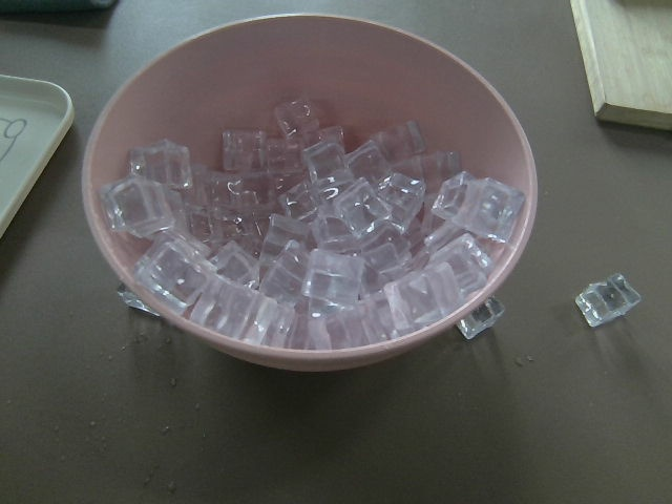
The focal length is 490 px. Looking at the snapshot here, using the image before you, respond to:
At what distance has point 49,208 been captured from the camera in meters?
0.312

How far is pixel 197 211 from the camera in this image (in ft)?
0.867

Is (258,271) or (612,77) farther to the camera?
(612,77)

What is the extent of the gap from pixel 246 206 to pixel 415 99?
0.383 ft

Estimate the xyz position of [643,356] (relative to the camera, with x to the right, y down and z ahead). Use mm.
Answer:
(178, 59, 283)

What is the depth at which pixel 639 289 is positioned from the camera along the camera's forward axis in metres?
0.305

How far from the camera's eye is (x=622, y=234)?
325 mm

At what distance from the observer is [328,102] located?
0.303 m

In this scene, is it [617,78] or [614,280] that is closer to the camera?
[614,280]

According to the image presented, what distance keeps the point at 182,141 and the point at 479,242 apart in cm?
16.9

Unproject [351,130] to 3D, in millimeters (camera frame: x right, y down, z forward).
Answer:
(9, -79, 311)

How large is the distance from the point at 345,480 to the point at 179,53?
0.232 meters

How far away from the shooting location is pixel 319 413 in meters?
0.257

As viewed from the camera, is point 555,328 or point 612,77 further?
point 612,77

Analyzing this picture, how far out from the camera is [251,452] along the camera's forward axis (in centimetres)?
24.6

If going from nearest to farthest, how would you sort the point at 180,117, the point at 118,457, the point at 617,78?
1. the point at 118,457
2. the point at 180,117
3. the point at 617,78

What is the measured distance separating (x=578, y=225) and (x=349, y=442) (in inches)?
8.20

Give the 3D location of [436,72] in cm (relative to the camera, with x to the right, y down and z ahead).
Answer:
(5.5, -10.1, 27.1)

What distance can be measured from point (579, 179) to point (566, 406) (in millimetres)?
166

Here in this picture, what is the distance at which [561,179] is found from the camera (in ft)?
1.136

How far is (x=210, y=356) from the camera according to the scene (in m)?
0.269

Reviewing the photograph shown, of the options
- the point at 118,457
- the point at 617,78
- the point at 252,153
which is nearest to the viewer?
the point at 118,457

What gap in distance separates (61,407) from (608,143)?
399 mm
